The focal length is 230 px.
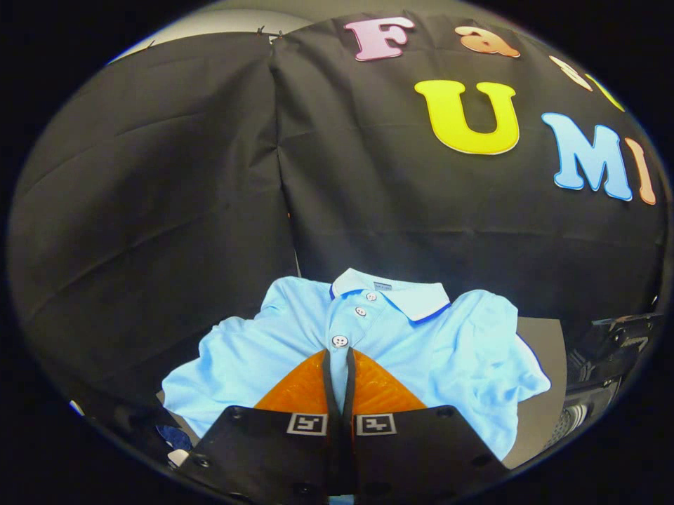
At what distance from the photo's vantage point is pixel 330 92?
1.954 ft

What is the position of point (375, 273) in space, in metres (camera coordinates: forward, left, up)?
(0.816, -0.138, -0.088)

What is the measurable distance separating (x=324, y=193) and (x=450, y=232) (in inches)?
17.16

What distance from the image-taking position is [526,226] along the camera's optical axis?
535 millimetres

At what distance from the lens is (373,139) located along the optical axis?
63.7 centimetres

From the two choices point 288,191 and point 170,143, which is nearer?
point 170,143

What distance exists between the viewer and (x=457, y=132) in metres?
0.538

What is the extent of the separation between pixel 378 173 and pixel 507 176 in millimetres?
416

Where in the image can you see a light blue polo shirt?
(451, 351)

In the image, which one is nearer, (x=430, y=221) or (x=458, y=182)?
(x=458, y=182)

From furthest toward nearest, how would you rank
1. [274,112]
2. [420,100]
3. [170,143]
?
[274,112]
[420,100]
[170,143]

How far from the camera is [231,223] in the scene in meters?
0.619

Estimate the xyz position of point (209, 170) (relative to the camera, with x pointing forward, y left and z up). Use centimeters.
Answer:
(54.1, 36.0, 27.1)

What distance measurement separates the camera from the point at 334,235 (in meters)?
0.783

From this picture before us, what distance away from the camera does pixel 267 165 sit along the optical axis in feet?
2.209

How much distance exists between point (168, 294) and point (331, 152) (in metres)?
0.687

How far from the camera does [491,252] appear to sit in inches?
24.62

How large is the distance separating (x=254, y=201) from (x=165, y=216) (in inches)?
11.02
